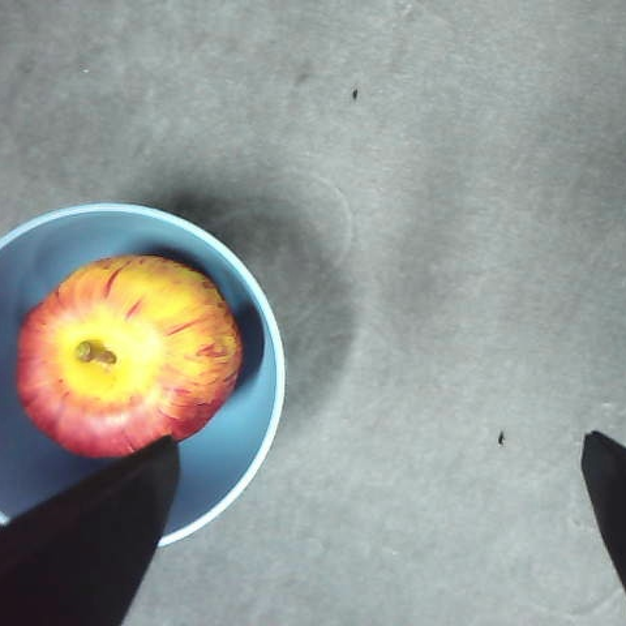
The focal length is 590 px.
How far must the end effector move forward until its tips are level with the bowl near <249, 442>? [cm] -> 8 cm
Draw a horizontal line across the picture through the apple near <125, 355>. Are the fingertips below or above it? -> below
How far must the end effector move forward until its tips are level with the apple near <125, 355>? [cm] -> 7 cm
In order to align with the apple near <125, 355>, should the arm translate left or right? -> left
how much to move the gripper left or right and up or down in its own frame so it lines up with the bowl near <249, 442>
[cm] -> left by 5 cm; down by 5 cm
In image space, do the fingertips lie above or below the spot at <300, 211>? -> below
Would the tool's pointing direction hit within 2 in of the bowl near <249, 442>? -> no
